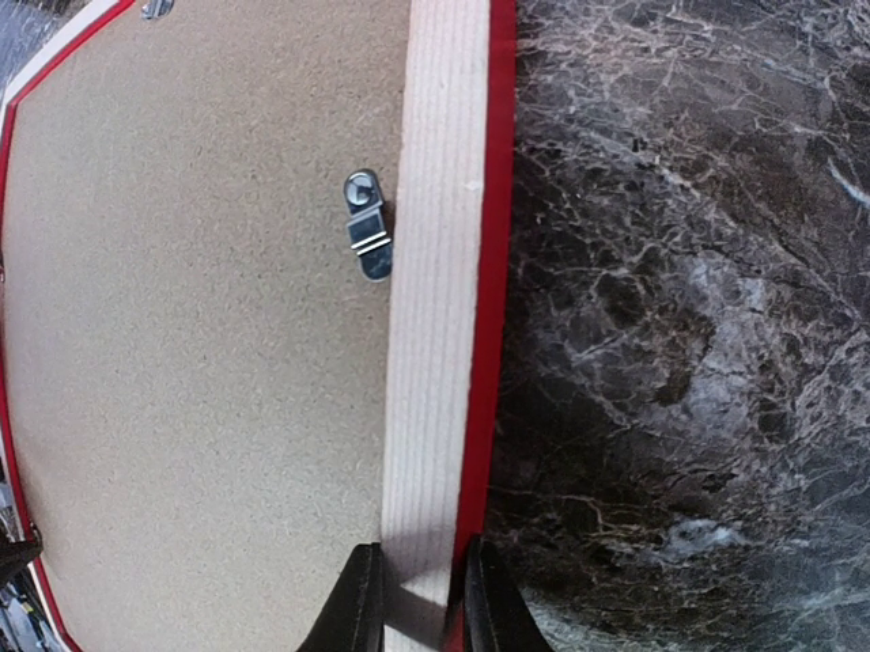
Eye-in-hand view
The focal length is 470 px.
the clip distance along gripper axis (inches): 1.3
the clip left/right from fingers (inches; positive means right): -0.5
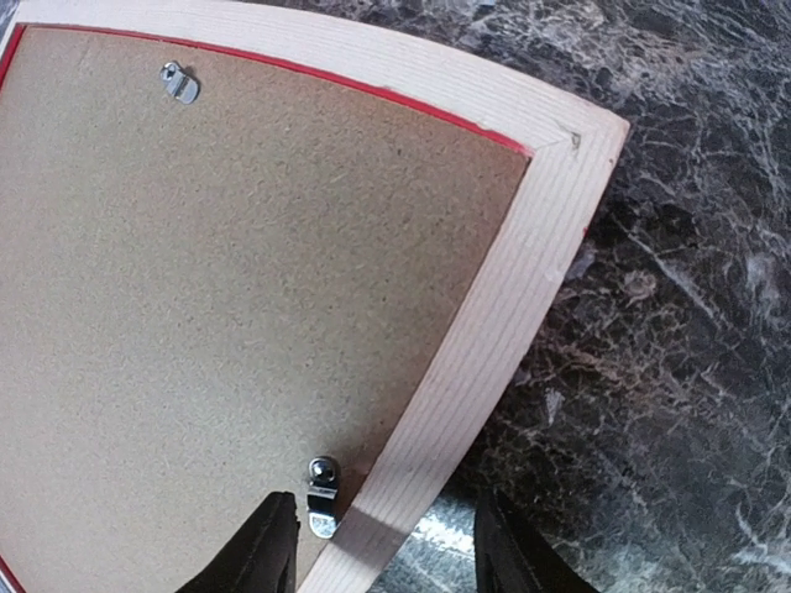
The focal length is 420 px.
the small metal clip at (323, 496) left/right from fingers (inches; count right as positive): -0.6
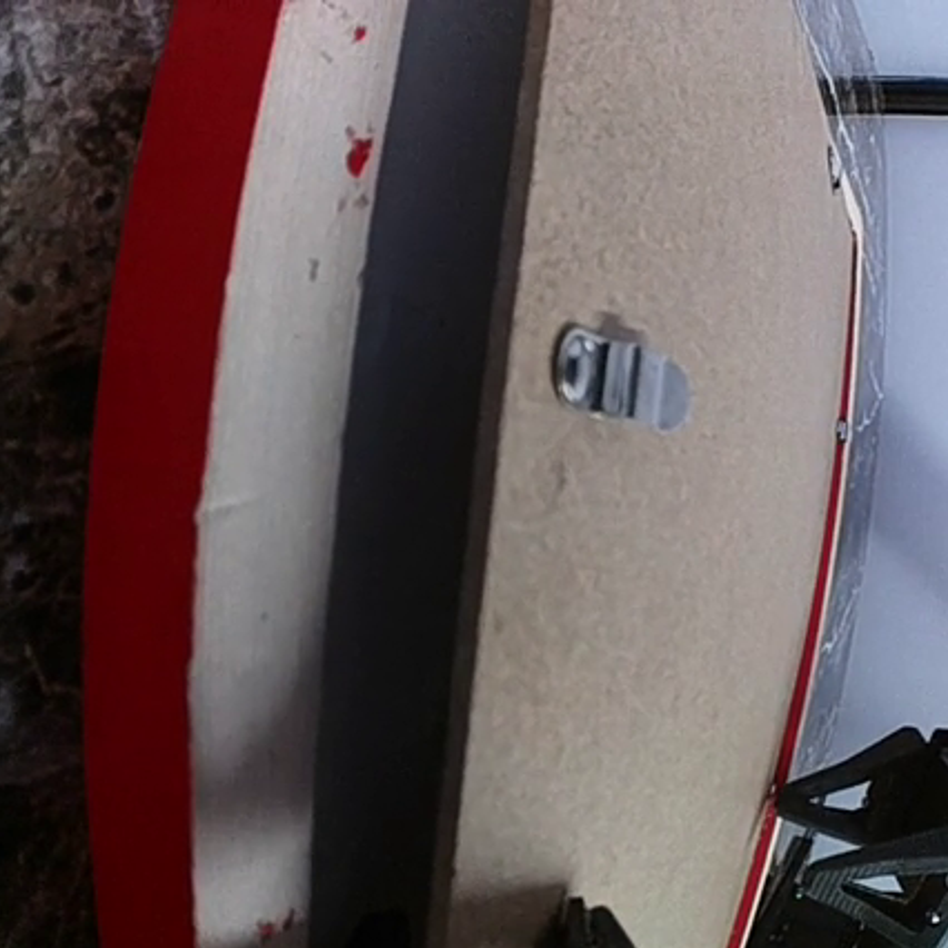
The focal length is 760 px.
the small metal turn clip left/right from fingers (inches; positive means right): 0.7
